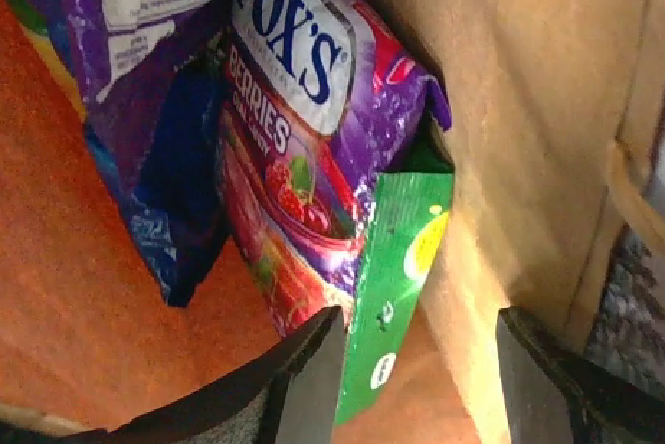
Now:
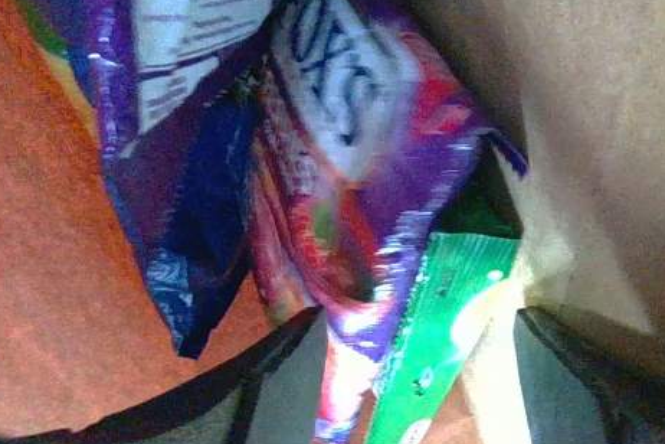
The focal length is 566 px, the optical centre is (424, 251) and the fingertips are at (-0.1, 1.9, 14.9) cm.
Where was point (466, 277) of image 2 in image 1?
[411, 213]
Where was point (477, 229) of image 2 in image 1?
[418, 168]
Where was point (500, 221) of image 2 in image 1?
[437, 159]
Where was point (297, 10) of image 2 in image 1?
out of view
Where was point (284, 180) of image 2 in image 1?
[257, 144]
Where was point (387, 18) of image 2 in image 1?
out of view
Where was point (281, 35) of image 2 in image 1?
[242, 12]
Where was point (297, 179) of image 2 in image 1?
[270, 140]
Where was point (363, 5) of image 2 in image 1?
out of view
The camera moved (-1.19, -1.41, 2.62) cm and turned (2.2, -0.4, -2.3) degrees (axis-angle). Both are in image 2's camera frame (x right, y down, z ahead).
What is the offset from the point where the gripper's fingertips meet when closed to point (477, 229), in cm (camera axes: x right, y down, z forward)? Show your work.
In image 1: (418, 168)
Lens distortion: small
With the camera's turn undone = (418, 168) rotated by (-2.2, 0.4, 2.3) degrees = (425, 190)
Parallax in x = 425 - 477 = -52 px
Pixels from centre = 425 - 424 = 1 px
Depth = (focal length * move right - pixels from centre * move ahead) / parallax = (566 * (-1.19) - 1 * 2.62) / (-52) = (-673.54 - 2.62) / (-52) = -676.16 / (-52) = 13.0 cm
Right of the camera = (x - centre x) * depth / focal length = (477 - 424) * 13.0 / 566 = 1.2 cm
Down from the camera = (y - centre y) * depth / focal length = (229 - 251) * 13.0 / 566 = -0.5 cm
Offset = (right, down, depth) - fingertips = (1.2, -0.5, 13.0) - (-0.1, 1.9, 14.9) = (1.3, -2.4, -1.9) cm
Between the fingers? no
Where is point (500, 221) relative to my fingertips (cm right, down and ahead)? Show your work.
In image 1: (437, 159)
Lens distortion: small
With the camera's turn undone = (437, 159) rotated by (-2.2, 0.4, 2.3) degrees = (444, 182)
Parallax in x = 444 - 500 = -56 px
Pixels from centre = 444 - 424 = 20 px
Depth = (focal length * move right - pixels from centre * move ahead) / parallax = (566 * (-1.19) - 20 * 2.62) / (-56) = (-673.54 - 52.4) / (-56) = -725.94 / (-56) = 13.0 cm
Right of the camera = (x - centre x) * depth / focal length = (500 - 424) * 13.0 / 566 = 1.7 cm
Down from the camera = (y - centre y) * depth / focal length = (221 - 251) * 13.0 / 566 = -0.7 cm
Offset = (right, down, depth) - fingertips = (1.7, -0.7, 13.0) - (-0.1, 1.9, 14.9) = (1.8, -2.6, -1.9) cm
Between the fingers? no
